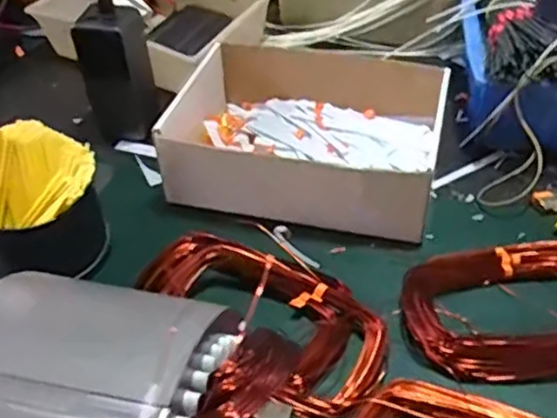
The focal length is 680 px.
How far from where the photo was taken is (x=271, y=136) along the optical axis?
0.675 m

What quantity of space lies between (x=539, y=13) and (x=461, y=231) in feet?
0.776

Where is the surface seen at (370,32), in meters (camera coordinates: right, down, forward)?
(0.113, -0.217, 0.826)

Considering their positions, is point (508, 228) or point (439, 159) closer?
point (508, 228)

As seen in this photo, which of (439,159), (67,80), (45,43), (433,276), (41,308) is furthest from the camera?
(45,43)

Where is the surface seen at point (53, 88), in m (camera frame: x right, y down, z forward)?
(-0.258, -0.139, 0.793)

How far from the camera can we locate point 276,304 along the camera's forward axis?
533 millimetres

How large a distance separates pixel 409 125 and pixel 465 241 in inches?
6.30

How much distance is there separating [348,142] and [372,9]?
8.99 inches

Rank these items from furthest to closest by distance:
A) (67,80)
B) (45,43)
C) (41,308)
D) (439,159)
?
(45,43), (67,80), (439,159), (41,308)

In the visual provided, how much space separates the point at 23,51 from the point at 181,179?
38.5 centimetres

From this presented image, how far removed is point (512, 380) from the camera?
48.4cm

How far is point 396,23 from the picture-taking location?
2.700 feet

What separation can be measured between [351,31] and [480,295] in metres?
0.411

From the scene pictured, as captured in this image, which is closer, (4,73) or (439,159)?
(439,159)

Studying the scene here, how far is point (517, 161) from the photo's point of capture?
67.7cm

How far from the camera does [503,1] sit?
708mm

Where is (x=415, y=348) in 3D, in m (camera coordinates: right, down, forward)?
(0.104, 0.105, 0.508)

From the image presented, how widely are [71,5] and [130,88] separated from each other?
0.750 ft

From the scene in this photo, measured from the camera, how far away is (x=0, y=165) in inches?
21.98

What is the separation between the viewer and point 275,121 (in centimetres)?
69.6

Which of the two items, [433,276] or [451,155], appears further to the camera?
[451,155]

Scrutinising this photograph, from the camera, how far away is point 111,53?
671 mm
